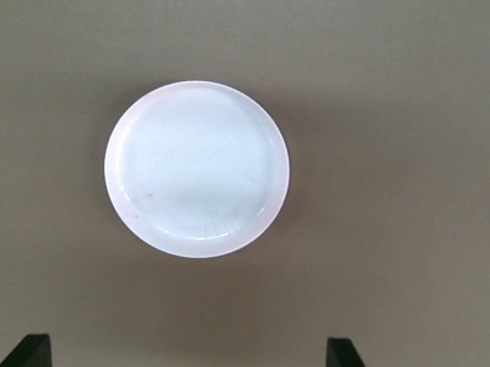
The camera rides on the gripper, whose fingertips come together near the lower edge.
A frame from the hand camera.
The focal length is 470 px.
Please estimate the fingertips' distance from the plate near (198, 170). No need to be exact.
33 cm
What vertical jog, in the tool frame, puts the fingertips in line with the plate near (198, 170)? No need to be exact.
3 cm up
